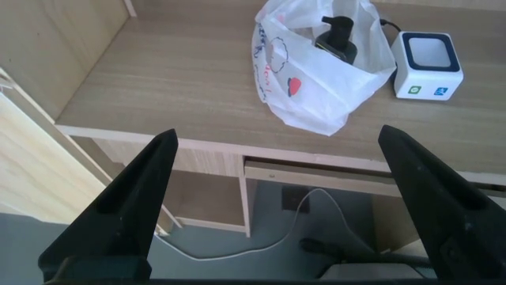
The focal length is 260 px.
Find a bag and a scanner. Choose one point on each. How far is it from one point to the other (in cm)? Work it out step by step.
Bag: pixel (316, 79), depth: about 34.8 cm
Scanner: pixel (428, 66), depth: about 42.8 cm
Offset across the image: about 21.0 cm
Depth offset = 42.8 - 34.8 = 8.0 cm
Straight-line distance = sqrt(offset across the image^2 + depth offset^2) = sqrt(21.0^2 + 8.0^2) = 22.5 cm
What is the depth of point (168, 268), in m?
0.935
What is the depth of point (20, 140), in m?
0.453
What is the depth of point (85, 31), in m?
0.470
